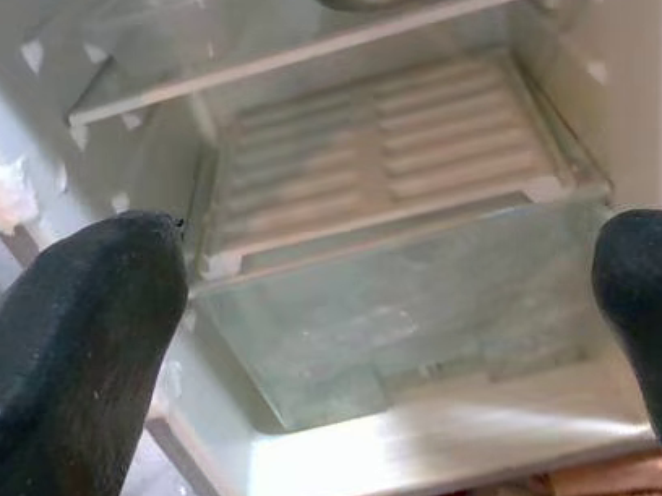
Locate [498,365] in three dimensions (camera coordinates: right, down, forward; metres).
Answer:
(0.168, 0.117, 0.662)

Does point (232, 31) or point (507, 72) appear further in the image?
point (507, 72)

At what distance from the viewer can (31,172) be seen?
41.2 cm

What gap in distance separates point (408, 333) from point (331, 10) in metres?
0.305

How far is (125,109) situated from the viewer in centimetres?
46.7

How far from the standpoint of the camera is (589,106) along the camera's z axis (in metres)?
0.502

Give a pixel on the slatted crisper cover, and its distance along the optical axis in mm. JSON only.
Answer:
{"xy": [383, 141], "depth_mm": 611}

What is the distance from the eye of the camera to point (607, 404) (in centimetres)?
61.7

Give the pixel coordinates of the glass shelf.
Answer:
(320, 34)

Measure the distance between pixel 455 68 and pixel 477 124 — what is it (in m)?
0.114

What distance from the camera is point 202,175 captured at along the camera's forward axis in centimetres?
67.2

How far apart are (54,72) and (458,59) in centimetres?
40.8

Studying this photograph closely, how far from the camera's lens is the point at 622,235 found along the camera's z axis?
3.70 inches

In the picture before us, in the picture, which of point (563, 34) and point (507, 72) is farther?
point (507, 72)

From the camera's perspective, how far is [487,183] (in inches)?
20.69

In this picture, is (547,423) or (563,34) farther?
(547,423)

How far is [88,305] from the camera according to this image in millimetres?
70

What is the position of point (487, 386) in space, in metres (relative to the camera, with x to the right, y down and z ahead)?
(0.158, 0.139, 0.668)

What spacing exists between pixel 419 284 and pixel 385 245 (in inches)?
2.46
